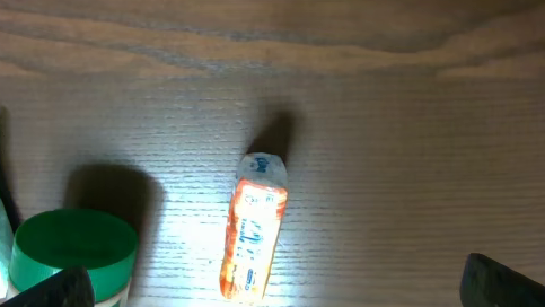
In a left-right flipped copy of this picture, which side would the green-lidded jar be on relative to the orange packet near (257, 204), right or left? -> right
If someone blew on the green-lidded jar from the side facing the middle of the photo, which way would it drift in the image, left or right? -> left
